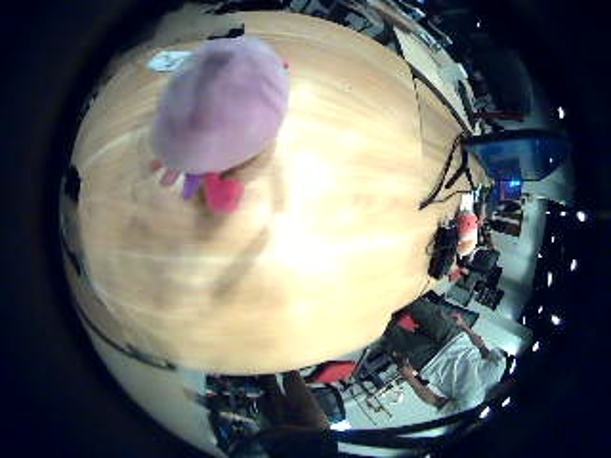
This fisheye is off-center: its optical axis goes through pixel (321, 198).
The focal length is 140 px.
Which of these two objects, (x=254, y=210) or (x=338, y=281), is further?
(x=338, y=281)

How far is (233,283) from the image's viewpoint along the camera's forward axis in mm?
153

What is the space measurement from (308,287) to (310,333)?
0.374ft

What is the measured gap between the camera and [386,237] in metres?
0.233

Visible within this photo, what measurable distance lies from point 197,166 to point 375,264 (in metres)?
0.272

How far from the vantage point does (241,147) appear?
0.290 feet

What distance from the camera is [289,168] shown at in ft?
0.519

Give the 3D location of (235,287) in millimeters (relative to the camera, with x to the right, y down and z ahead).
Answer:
(-108, 99, 155)

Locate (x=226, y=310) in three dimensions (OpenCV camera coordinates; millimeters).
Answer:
(-132, 141, 152)

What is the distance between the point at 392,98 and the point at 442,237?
1.439ft

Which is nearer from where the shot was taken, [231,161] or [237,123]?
[237,123]

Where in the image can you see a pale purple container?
[216, 100]

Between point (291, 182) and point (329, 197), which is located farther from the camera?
point (329, 197)

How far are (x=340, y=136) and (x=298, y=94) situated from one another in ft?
0.253

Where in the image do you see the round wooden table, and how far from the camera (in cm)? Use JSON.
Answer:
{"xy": [325, 210], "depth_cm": 18.3}

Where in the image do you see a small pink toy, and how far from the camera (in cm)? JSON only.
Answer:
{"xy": [224, 191], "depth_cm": 10.6}

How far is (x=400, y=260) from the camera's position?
26.0 cm

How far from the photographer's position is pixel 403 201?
236 millimetres

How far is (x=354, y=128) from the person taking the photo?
0.179 metres

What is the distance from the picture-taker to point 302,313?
0.196 meters
